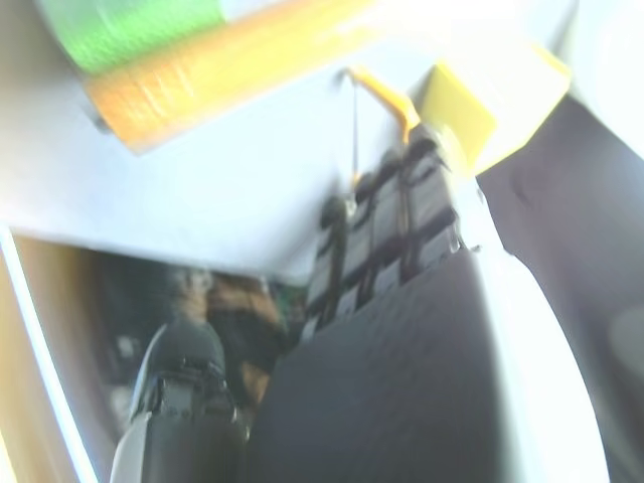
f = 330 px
**Question:** Which has the larger depth value, point (119, 35) or point (53, 52)?
**Answer:** point (53, 52)

**Question:** Could you figure out which of point (295, 23) and point (489, 110) is farther away?
**Answer:** point (489, 110)

**Question:** Say how much deeper point (27, 209) sits than point (174, 90). Answer in centimeters. Just the number.
**Answer:** 8.7

**Question:** Where along the depth axis is point (35, 93), counting from the camera, in centimeters? Just the number.
**Answer:** 15.5

